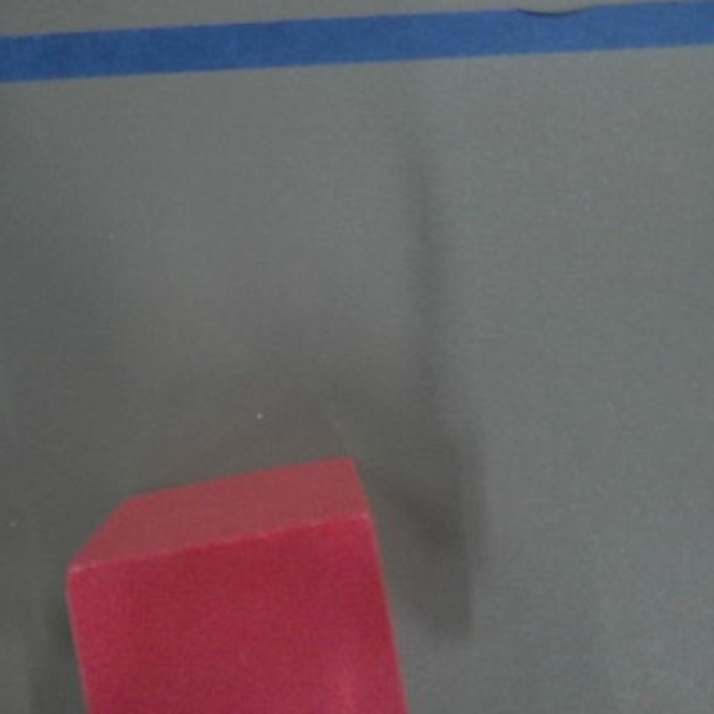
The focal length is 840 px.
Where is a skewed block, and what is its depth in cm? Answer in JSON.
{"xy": [228, 595], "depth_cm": 13.1}
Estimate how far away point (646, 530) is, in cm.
18.2
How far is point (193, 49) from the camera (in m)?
0.18
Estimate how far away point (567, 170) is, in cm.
18.3
